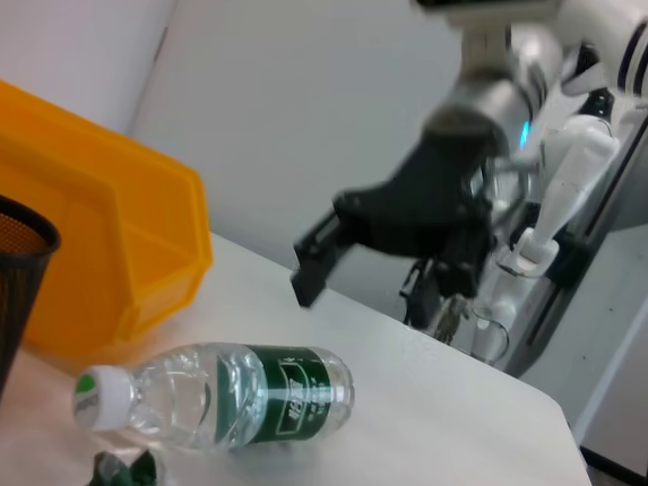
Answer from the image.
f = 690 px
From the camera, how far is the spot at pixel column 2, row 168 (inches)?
about 16.0in
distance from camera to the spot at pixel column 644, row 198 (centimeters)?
about 193.8cm
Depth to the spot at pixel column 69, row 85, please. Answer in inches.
about 28.1in
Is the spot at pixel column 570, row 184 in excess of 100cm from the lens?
yep
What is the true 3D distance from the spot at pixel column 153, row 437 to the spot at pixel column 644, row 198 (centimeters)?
about 184.7cm
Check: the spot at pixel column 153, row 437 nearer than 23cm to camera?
nope
